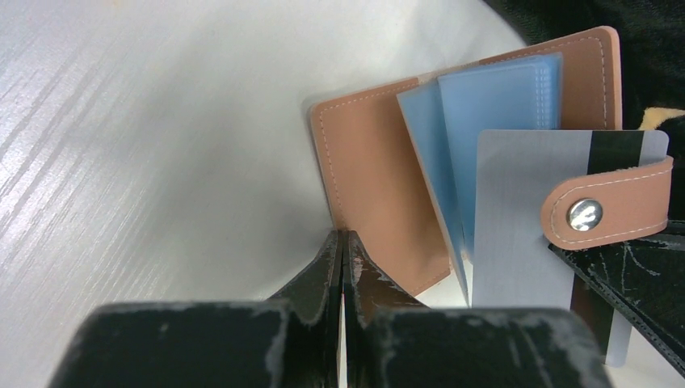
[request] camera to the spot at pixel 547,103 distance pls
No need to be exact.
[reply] 12 centimetres
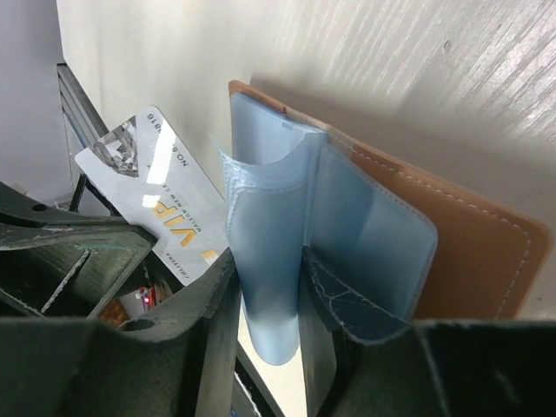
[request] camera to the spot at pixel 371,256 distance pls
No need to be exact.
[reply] 14 centimetres
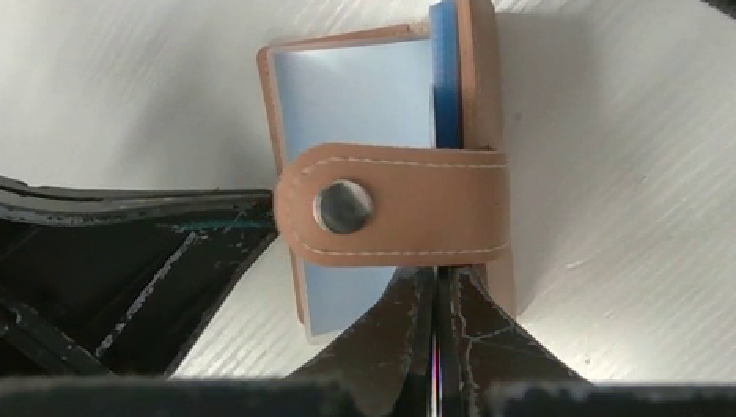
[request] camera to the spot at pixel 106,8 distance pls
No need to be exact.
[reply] 28 centimetres
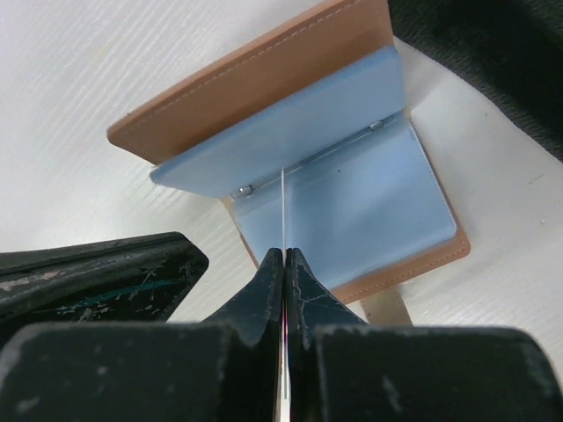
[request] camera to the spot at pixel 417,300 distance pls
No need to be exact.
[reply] 20 centimetres
